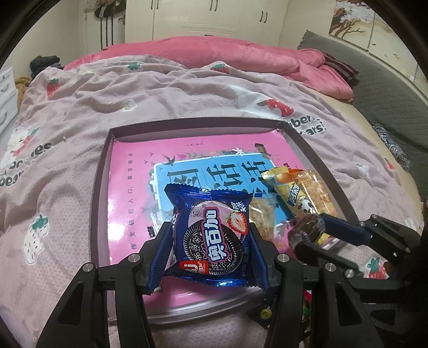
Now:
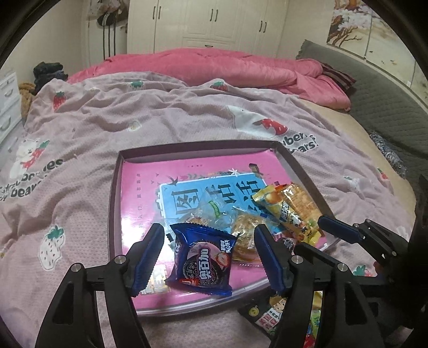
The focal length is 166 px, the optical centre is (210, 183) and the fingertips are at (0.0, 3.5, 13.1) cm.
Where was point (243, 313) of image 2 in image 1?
[253, 316]
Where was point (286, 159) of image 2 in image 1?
[295, 141]
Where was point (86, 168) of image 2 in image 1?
[75, 150]
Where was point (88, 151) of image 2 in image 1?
[78, 133]
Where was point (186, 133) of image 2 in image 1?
[186, 112]
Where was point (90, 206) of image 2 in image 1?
[75, 190]
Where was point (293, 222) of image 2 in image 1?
[302, 207]
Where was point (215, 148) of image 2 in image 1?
[217, 126]
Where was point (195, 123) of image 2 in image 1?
[195, 102]
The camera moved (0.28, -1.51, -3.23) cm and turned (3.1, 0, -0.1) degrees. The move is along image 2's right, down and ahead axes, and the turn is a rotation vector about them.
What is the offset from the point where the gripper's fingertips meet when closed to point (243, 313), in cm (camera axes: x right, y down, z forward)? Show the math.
Match in image 1: (253, 316)
Lens distortion: too large to triangulate
Estimated depth ≈ 13.6 cm
Right of the camera ≈ 3.6 cm
Down from the camera ≈ 14.1 cm
Offset = (right, down, depth) - fingertips = (3.6, 14.1, 13.6) - (0.0, 3.5, 13.1) = (3.6, 10.6, 0.5) cm
Between the fingers? no
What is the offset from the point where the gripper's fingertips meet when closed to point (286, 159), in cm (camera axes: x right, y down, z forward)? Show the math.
Match in image 1: (295, 141)
Lens distortion: too large to triangulate
Estimated depth ≈ 30.0 cm
Right of the camera ≈ 15.1 cm
Down from the camera ≈ -4.7 cm
Offset = (right, down, depth) - fingertips = (15.1, -4.7, 30.0) - (0.0, 3.5, 13.1) = (15.1, -8.2, 16.9) cm
Between the fingers? no
